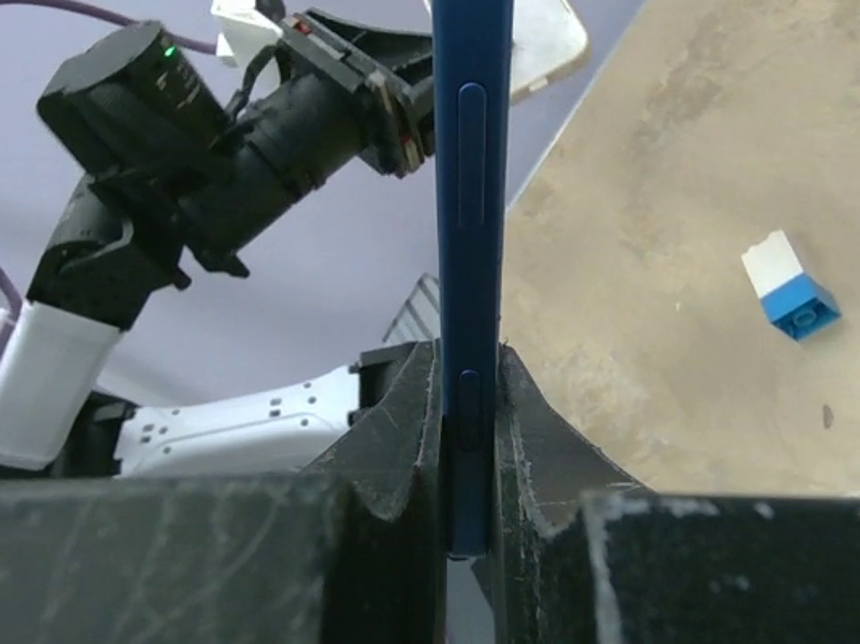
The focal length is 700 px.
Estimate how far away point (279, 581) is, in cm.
3.1
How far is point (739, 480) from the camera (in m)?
0.430
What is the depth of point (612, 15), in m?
0.791
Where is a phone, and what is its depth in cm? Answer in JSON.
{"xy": [551, 42], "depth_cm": 42.7}
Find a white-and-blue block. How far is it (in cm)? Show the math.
Location: (797, 301)
Edges: (757, 245), (816, 330)
Apparent size = √((816 − 757)² + (330 − 245)²) = 103 px
Real size ≈ 6.4 cm
Distance = focal length × real size ÷ apparent size = 700 × 6.4 ÷ 103 = 43.5 cm
